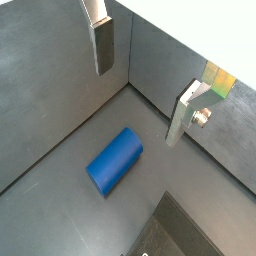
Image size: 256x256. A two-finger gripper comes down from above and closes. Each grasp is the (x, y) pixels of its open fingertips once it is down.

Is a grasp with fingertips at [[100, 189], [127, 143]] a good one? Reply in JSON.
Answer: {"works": false, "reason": "too_narrow"}

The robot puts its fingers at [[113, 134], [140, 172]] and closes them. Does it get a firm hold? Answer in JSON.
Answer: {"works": true}

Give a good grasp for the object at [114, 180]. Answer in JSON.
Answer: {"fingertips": [[103, 143], [128, 188]]}

